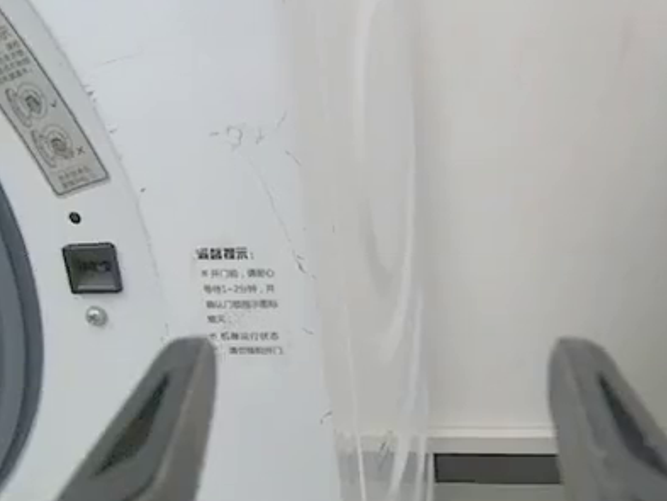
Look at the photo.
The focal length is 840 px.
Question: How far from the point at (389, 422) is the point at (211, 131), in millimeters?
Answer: 287 mm

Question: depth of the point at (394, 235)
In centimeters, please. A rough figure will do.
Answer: 60 cm

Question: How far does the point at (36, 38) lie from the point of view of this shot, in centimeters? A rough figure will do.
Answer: 32 cm

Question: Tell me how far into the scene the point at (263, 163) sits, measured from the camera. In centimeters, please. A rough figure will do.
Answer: 31 cm

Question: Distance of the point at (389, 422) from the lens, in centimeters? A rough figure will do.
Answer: 53 cm

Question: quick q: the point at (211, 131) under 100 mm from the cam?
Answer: No

